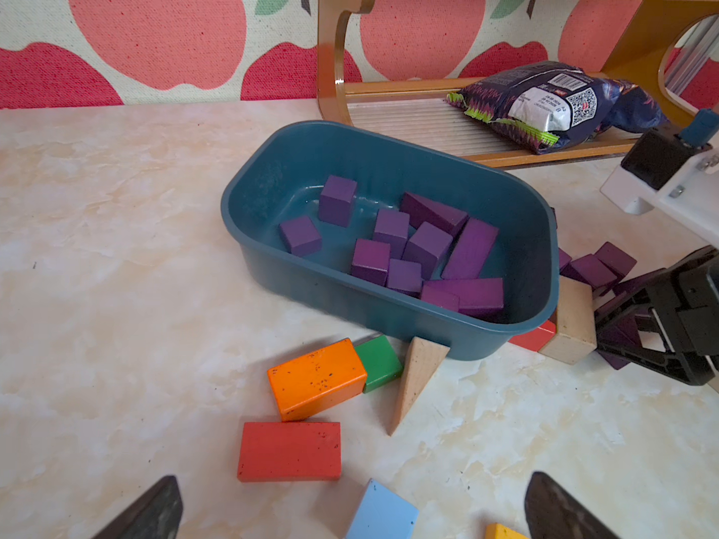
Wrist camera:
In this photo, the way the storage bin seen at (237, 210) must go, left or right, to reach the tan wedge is right.
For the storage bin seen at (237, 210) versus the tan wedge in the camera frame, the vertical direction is up.
